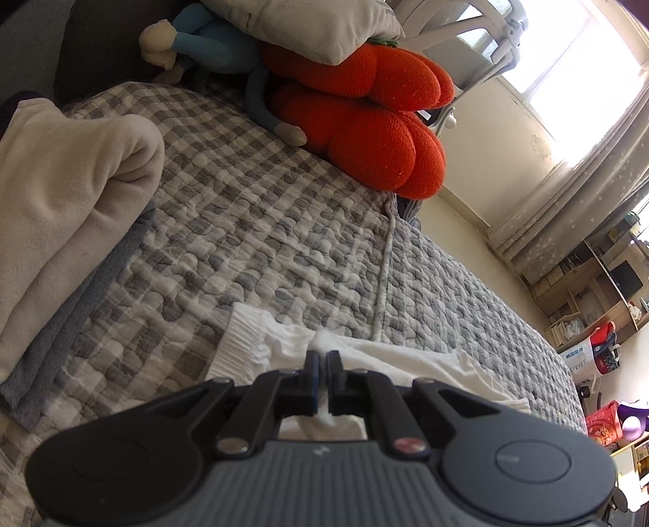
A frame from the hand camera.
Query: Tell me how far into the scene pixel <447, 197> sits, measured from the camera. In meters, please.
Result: Approximately 2.206 m
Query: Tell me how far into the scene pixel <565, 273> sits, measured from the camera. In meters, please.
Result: Approximately 1.932 m
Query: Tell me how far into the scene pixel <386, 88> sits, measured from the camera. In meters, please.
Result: Approximately 0.394 m
